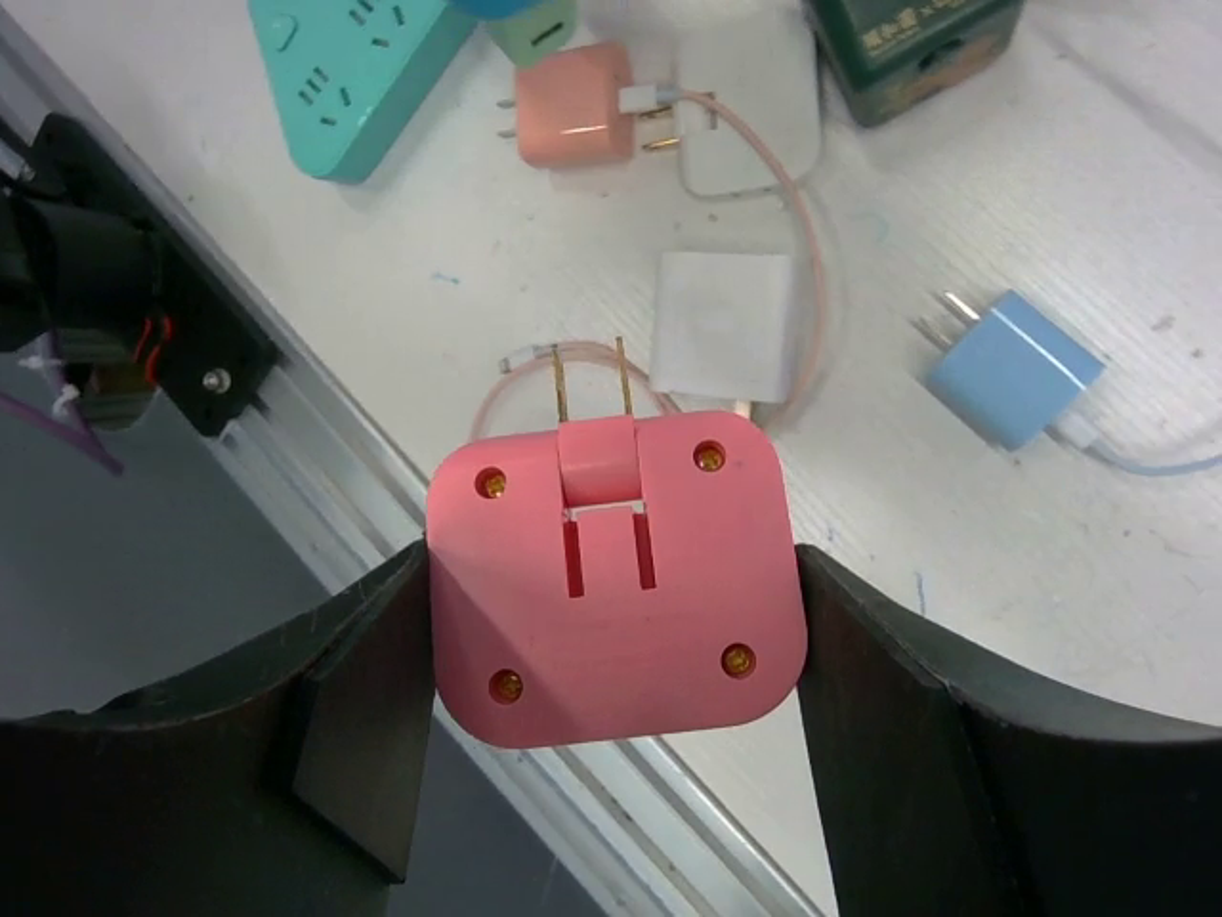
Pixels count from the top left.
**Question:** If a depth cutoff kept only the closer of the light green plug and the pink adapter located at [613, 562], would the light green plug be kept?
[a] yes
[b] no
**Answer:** [b]

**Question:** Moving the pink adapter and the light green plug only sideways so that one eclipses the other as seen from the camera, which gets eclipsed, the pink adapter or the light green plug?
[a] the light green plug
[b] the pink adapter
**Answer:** [a]

